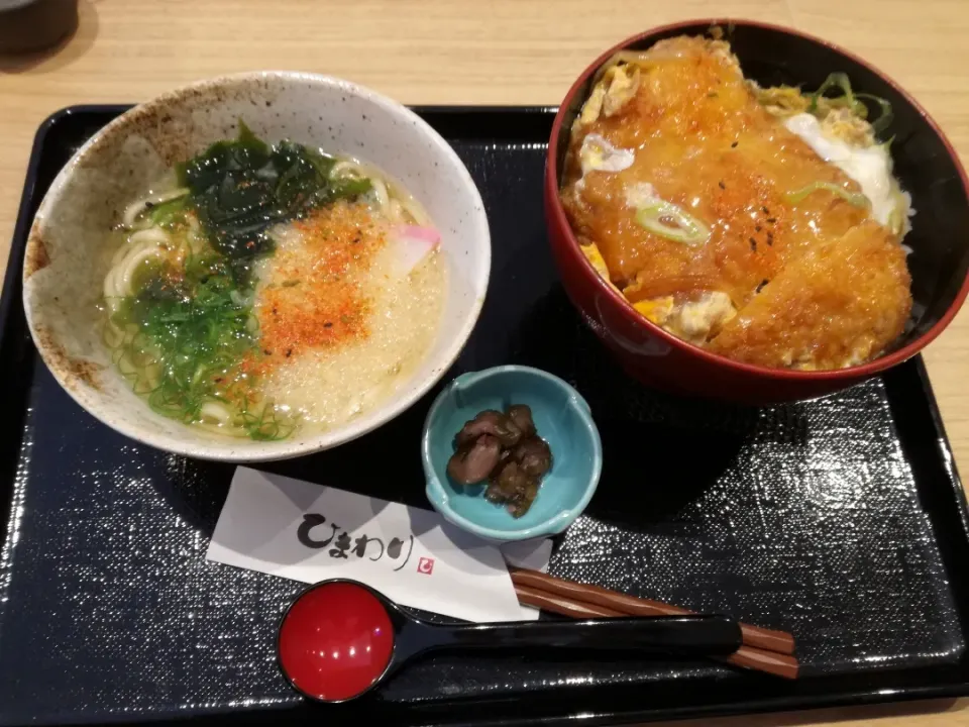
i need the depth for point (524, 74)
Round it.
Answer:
46 centimeters
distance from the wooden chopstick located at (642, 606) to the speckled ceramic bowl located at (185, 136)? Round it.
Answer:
27 centimeters
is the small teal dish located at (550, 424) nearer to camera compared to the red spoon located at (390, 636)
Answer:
no
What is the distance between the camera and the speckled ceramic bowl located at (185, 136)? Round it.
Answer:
35 centimeters
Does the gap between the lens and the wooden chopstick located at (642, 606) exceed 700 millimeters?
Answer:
no
